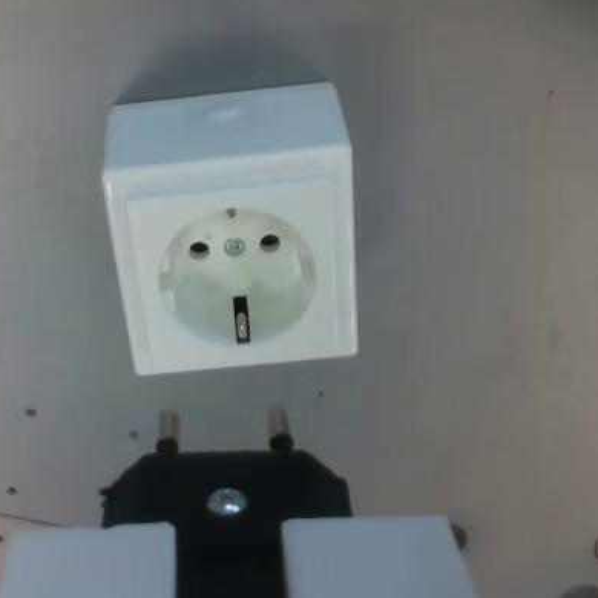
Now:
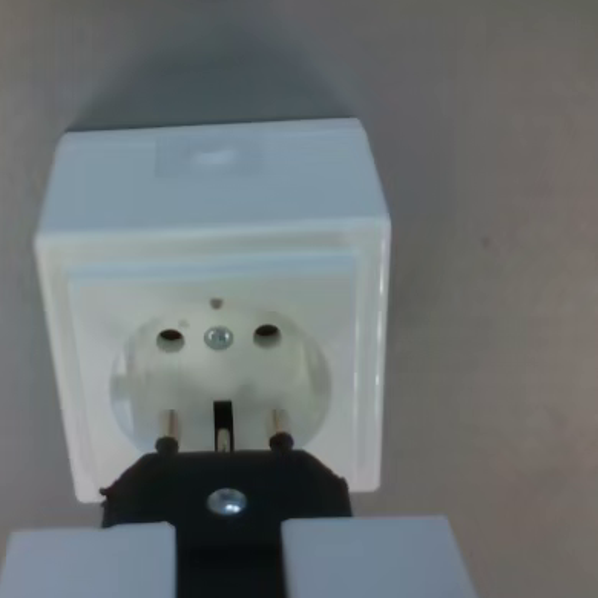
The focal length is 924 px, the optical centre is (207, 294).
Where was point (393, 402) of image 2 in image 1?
[373, 307]
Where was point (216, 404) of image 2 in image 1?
[235, 298]
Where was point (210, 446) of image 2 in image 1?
[232, 332]
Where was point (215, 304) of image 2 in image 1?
[230, 213]
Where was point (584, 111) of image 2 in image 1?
[500, 68]
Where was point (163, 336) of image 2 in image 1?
[193, 248]
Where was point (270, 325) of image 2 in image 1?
[272, 235]
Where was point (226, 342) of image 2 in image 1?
[240, 250]
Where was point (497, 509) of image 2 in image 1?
[462, 393]
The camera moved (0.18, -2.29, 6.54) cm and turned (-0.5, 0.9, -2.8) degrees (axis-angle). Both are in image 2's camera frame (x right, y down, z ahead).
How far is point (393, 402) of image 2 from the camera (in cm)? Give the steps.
In image 1: (373, 307)
Lens distortion: small
Corrected for the turn = (373, 307) rotated by (0.5, -0.9, 2.8) degrees = (357, 307)
Parallax in y = 307 - 402 = -95 px
Pixels from centre = 307 - 294 = 13 px
Depth = (focal length * move down - pixels from centre * move ahead) / parallax = (924 * (-2.29) - 13 * 6.54) / (-95) = (-2115.96 - 85.02) / (-95) = -2200.98 / (-95) = 23.2 cm
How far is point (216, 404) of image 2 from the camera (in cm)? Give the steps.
In image 1: (235, 298)
Lens distortion: small
Corrected for the turn = (235, 298) rotated by (0.5, -0.9, 2.8) degrees = (220, 291)
Parallax in y = 291 - 404 = -113 px
Pixels from centre = 291 - 294 = -3 px
Depth = (focal length * move down - pixels from centre * move ahead) / parallax = (924 * (-2.29) - (-3) * 6.54) / (-113) = (-2115.96 - (-19.62)) / (-113) = -2096.34 / (-113) = 18.6 cm
